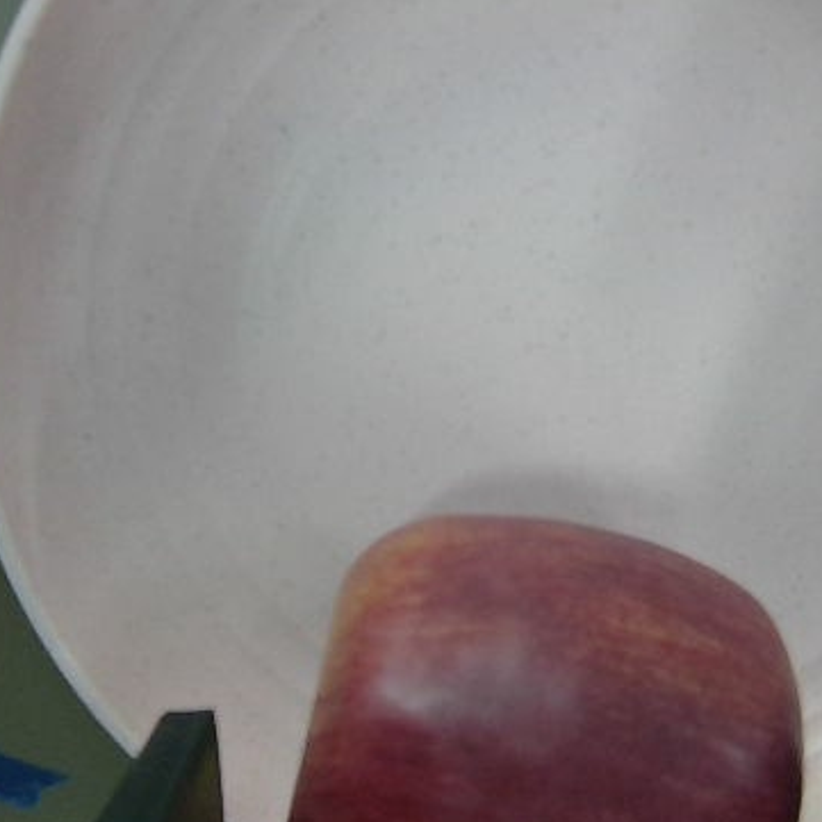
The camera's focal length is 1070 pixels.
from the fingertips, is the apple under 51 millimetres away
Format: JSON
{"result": true}

